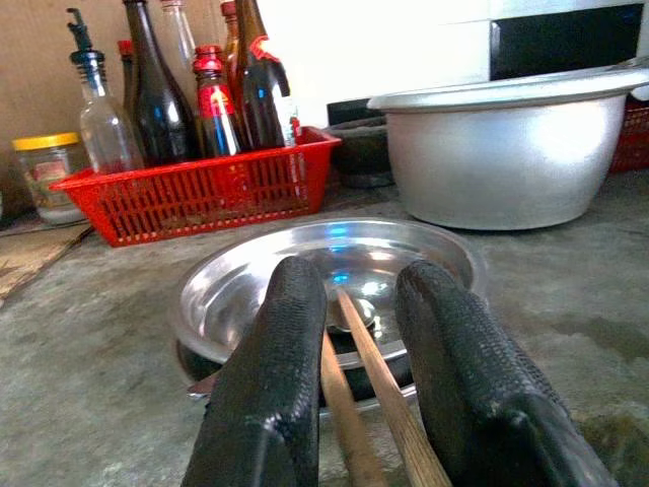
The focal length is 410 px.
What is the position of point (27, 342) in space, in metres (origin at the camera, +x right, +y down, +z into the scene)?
(-0.207, 0.072, 0.286)

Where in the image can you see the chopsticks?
(386, 388)

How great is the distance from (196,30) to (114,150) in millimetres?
244

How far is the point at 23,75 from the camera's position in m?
0.579

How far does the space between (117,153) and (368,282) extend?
345mm

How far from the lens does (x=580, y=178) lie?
339 mm

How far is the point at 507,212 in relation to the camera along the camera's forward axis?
349mm

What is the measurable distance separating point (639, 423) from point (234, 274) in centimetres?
21.0

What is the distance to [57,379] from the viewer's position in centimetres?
24.0

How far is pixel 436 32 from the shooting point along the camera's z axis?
665mm

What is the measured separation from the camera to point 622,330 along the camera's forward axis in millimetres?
221

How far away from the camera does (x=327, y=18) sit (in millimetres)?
631

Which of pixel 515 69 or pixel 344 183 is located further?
pixel 515 69

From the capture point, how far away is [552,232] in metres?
0.356

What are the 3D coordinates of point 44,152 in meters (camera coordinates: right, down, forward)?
(-0.367, -0.114, 0.536)

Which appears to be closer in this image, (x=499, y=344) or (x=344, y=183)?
(x=499, y=344)

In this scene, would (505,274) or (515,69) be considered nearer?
(505,274)

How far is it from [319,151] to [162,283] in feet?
0.699
